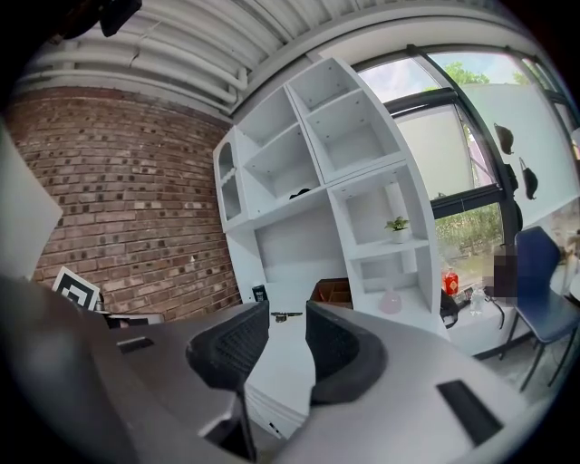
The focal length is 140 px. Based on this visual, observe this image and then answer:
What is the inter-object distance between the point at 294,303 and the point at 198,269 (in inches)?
24.53

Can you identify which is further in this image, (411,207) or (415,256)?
(415,256)

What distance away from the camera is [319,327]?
0.084 m

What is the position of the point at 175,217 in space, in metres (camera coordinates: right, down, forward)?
(-0.698, -0.100, 0.694)

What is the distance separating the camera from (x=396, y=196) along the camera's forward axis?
0.550 m

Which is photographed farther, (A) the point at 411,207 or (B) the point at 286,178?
(B) the point at 286,178

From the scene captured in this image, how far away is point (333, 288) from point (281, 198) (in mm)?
605

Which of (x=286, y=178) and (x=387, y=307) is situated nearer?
(x=387, y=307)

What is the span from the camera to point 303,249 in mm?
889

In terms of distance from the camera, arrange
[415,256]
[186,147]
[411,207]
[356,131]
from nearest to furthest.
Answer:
[411,207] → [415,256] → [356,131] → [186,147]

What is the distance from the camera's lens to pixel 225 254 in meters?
0.935

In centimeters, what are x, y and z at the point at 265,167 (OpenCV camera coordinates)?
(-14.4, -39.7, 75.7)

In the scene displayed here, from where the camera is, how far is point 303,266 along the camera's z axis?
901 millimetres

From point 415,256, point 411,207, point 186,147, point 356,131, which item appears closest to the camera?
point 411,207

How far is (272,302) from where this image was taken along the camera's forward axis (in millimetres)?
805

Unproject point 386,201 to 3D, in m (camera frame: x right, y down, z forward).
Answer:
(0.486, -0.163, 0.592)

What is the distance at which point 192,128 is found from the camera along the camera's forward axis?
2.750ft

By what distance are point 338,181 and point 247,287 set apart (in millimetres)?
823

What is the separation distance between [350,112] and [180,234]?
3.570 ft

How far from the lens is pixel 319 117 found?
1.497ft

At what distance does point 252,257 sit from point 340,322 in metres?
0.941

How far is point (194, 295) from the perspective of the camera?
0.688 metres

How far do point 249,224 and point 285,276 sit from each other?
1.574 ft
